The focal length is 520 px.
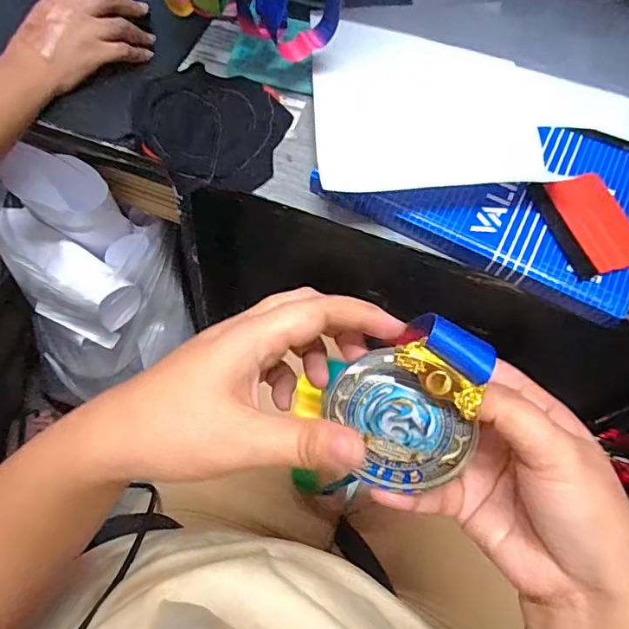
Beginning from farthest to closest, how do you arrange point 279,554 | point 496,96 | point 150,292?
1. point 150,292
2. point 496,96
3. point 279,554

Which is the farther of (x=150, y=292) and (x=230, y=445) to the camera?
(x=150, y=292)

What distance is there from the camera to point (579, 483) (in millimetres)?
222

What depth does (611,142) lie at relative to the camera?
528 mm

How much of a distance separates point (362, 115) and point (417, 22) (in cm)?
16.9

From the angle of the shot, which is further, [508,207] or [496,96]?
[496,96]

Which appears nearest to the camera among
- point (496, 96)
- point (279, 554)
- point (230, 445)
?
point (230, 445)

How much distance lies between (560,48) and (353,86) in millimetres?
244

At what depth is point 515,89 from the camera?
552 millimetres

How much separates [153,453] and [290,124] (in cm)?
40.8

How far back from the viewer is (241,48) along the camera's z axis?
563 millimetres

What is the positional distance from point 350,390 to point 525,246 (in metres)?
0.282

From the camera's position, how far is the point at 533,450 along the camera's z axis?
0.745 ft

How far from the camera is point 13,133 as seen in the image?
0.473m

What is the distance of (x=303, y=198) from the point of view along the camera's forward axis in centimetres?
49.2

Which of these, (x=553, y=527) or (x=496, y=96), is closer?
(x=553, y=527)

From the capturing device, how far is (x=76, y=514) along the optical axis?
0.240 metres

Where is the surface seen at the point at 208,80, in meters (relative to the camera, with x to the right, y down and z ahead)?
(-0.107, -0.234, 0.520)

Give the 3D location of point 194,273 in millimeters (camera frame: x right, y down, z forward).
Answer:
(-148, -50, 634)

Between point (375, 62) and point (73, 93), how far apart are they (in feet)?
1.023

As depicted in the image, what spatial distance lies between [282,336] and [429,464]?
92 millimetres

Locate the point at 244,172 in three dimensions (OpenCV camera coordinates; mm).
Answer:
(-66, -133, 488)

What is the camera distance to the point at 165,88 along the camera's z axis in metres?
0.491
